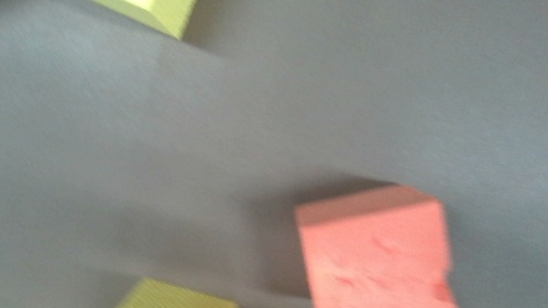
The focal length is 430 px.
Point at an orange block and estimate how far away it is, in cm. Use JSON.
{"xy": [376, 267], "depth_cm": 19.6}
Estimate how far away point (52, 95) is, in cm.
25.9
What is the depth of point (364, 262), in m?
0.196
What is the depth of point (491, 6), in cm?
21.9
